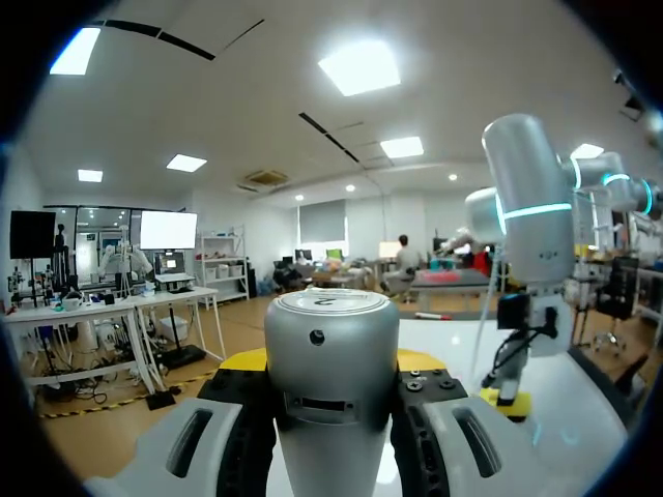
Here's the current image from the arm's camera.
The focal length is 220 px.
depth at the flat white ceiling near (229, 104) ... 171 centimeters
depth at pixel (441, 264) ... 186 centimeters
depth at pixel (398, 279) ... 392 centimeters
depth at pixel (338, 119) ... 231 centimeters
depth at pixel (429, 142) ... 283 centimeters
